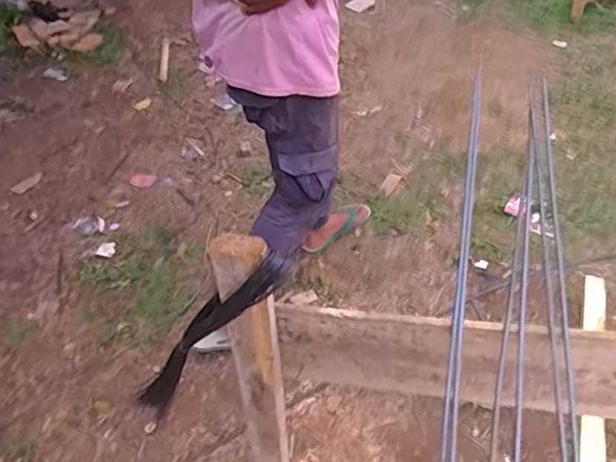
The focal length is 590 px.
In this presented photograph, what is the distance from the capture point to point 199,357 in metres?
1.663

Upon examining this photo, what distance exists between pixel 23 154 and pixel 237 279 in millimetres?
2045

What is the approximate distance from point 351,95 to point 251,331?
1.995 metres

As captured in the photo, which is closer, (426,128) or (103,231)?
(103,231)

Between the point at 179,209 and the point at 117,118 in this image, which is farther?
the point at 117,118

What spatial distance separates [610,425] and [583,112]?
1.434 meters

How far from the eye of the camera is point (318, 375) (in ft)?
2.772

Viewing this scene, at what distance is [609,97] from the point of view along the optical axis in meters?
2.439

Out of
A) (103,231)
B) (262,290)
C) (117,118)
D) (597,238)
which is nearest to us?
(262,290)

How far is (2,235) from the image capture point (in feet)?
7.104

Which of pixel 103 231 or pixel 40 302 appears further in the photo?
pixel 103 231

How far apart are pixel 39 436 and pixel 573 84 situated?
7.785ft

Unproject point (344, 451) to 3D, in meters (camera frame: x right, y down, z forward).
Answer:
(0.091, 0.549, 1.474)

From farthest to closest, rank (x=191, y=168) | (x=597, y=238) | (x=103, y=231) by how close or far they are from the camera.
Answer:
(x=191, y=168) → (x=103, y=231) → (x=597, y=238)

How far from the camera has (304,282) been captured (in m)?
1.880

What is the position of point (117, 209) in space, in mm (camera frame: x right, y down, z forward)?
(-690, -77, 2186)

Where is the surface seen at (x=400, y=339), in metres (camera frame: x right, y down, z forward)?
(0.116, 0.137, 0.741)

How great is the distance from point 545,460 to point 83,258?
155.9cm

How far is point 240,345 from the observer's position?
2.547 feet

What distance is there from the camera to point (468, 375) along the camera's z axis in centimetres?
77.7

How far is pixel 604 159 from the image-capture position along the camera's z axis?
7.150 ft

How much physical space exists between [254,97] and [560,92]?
1.719 meters

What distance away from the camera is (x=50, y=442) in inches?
60.81
